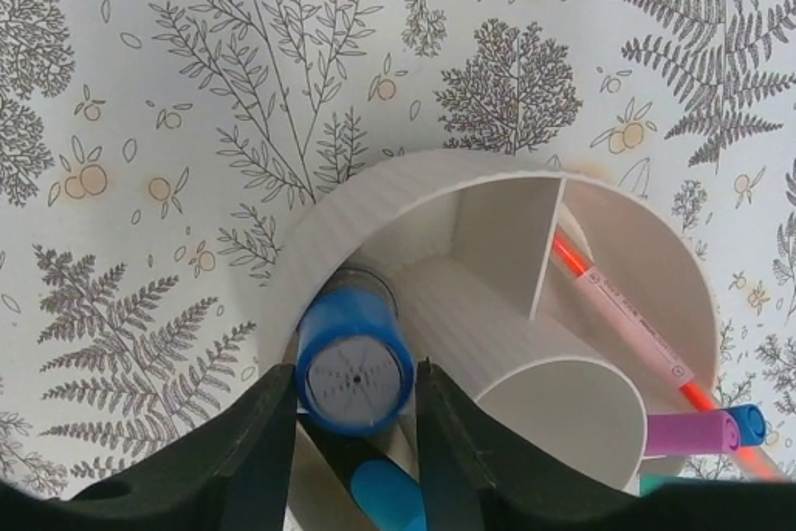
The pink round-topped tube at [693, 434], relative to the gripper: left side or right side? Right
